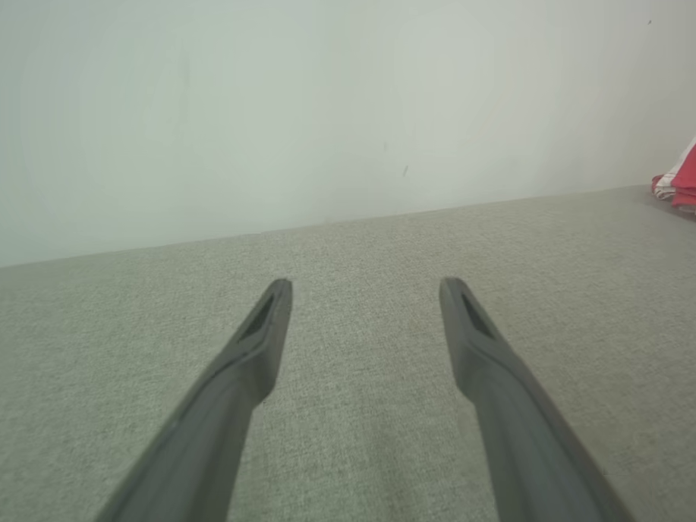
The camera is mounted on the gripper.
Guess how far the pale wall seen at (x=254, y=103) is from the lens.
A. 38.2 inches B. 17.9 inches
B.

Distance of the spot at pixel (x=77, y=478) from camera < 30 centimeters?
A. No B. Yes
B.

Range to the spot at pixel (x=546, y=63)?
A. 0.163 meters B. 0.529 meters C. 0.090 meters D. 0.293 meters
B.

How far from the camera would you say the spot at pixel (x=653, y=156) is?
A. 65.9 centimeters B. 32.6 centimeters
A.

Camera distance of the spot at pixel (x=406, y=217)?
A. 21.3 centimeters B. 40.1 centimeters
B.

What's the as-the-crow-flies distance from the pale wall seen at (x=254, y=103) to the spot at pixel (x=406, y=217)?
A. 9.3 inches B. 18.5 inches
A.

